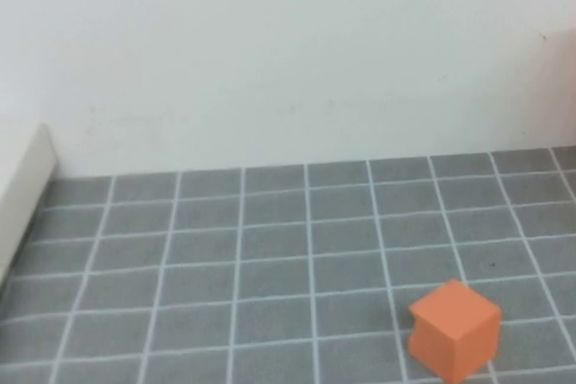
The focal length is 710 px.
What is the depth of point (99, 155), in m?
0.560
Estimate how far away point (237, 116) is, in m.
0.548
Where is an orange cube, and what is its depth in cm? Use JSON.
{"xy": [455, 332], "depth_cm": 37.3}
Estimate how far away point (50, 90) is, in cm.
52.1
